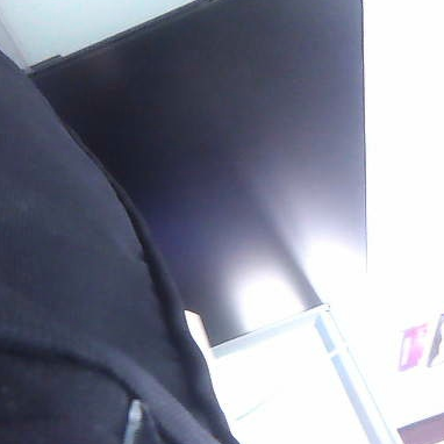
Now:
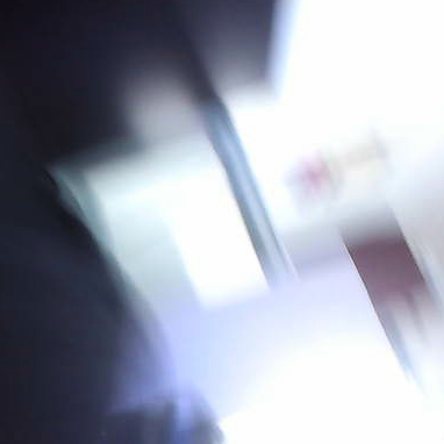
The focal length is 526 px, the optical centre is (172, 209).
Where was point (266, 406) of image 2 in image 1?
out of view
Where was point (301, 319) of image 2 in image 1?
out of view
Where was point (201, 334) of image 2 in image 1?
out of view
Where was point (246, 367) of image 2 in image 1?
out of view
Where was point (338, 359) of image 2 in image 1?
out of view
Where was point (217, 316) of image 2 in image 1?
out of view
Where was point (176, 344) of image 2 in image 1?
out of view
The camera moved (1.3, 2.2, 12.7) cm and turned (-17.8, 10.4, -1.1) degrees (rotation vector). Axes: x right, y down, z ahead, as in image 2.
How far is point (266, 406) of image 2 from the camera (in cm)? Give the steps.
In image 1: out of view, so can't triangulate
Depth: about 66.6 cm
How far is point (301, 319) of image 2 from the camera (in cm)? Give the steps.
In image 1: out of view, so can't triangulate
Depth: about 68.7 cm
